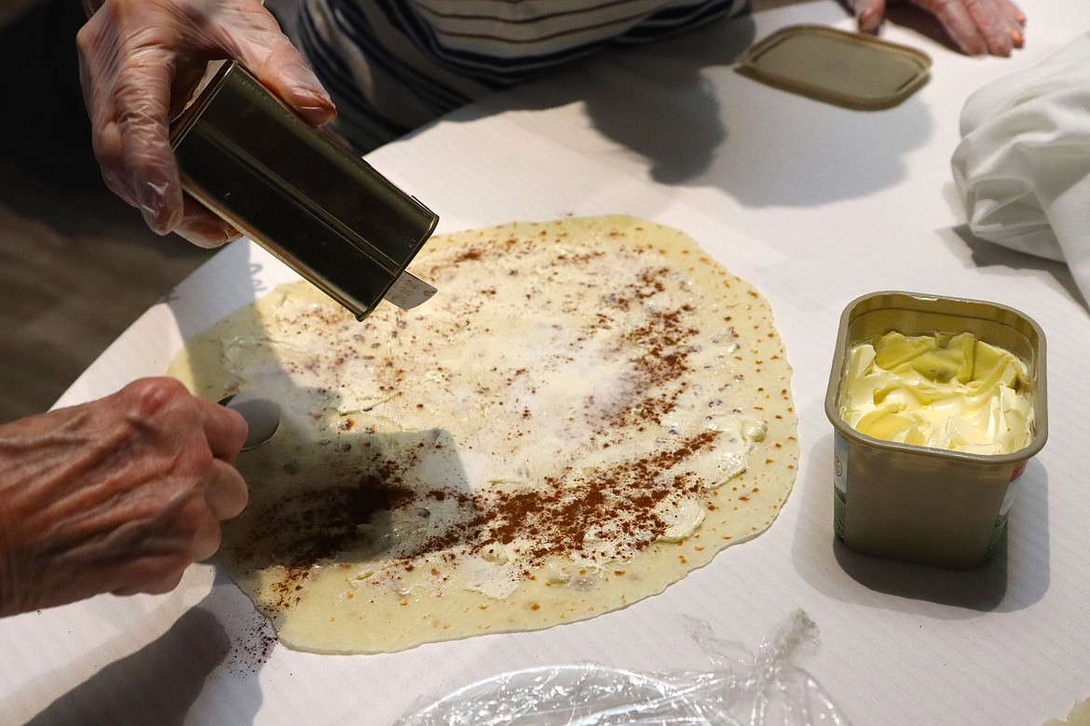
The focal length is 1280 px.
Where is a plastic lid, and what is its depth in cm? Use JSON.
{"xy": [837, 66], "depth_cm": 103.3}
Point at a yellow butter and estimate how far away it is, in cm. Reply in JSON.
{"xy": [938, 393], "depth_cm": 66.0}
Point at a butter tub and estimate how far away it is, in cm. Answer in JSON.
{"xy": [928, 477], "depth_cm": 60.4}
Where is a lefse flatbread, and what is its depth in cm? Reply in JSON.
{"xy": [501, 435], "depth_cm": 73.1}
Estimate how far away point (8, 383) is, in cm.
136.5
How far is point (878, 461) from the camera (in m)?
0.607
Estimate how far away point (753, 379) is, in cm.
75.3
